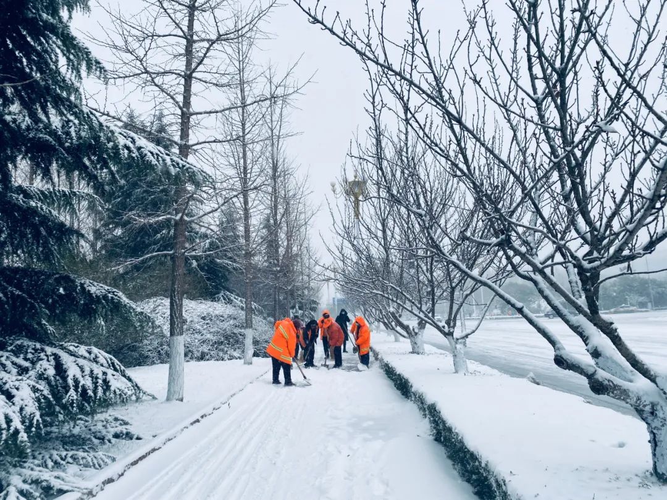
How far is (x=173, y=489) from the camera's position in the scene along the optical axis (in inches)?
144

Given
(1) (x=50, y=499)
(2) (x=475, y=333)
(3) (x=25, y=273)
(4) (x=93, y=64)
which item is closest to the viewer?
(1) (x=50, y=499)

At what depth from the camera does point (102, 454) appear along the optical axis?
4.00 meters

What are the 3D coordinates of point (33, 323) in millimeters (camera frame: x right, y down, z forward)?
(-3046, 742, 4008)

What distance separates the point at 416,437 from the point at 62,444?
13.1 feet

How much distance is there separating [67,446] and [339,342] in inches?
340

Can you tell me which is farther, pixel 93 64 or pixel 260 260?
pixel 260 260

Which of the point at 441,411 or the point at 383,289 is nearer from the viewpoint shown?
the point at 441,411

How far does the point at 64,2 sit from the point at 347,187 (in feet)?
17.5

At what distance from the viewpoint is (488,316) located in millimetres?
73875

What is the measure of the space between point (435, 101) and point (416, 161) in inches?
176

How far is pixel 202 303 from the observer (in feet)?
52.7

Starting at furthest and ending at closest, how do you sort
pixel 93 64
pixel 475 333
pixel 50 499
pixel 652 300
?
1. pixel 652 300
2. pixel 475 333
3. pixel 93 64
4. pixel 50 499

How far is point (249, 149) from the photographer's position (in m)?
12.0

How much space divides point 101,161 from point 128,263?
3.11 metres

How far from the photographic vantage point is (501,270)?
7.01 meters

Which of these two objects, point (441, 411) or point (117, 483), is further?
point (441, 411)

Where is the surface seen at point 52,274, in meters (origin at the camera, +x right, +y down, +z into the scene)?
(-3.02, 0.26, 4.25)

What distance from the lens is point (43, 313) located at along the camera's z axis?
13.3ft

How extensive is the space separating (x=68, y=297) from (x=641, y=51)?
5591mm

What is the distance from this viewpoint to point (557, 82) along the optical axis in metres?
2.88

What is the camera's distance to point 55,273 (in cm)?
429

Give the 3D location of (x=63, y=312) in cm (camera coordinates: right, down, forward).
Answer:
(-291, 67, 425)
